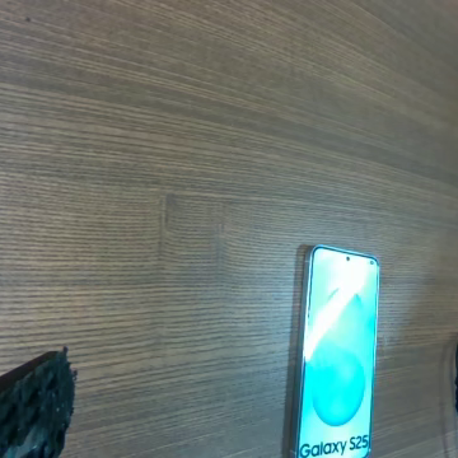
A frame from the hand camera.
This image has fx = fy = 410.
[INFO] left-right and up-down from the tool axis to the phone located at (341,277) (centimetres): right 4.9, down 8.7
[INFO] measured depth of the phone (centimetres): 29.2
